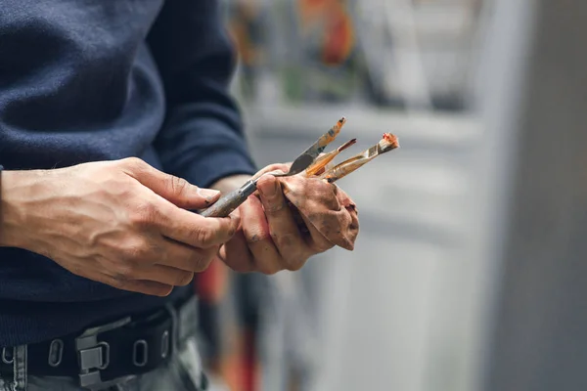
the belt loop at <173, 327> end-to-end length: 50 mm
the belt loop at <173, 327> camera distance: 1037 mm
